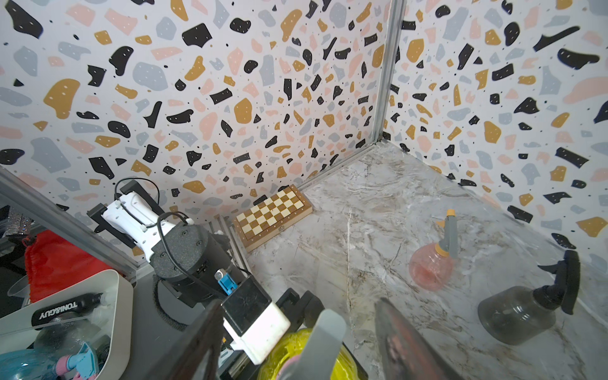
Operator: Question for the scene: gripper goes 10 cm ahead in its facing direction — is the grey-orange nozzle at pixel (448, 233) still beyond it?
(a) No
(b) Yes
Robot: b
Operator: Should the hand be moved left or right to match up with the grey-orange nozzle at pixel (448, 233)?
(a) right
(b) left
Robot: a
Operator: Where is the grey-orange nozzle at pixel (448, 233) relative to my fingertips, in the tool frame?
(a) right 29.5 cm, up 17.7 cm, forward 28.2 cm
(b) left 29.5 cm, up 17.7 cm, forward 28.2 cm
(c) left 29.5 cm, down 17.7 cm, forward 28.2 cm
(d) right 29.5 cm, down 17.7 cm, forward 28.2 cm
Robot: d
